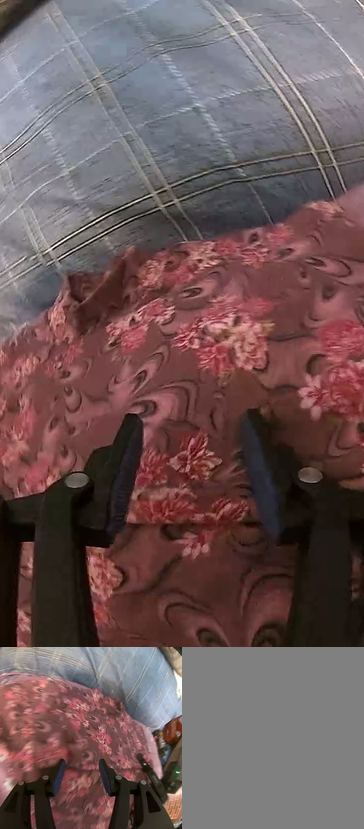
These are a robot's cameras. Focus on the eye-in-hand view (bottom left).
Input: Give me the depth of the surface at (122, 782).
Output: 2.7 inches.
Input: If I'm looking through this camera, how far away is the surface at (55, 774)?
Output: 2.9 inches.
Input: What's the distance from my viewpoint to the surface at (40, 780)?
Output: 2.4 inches.
Input: what depth is the surface at (10, 766) at
Output: 2.3 inches.
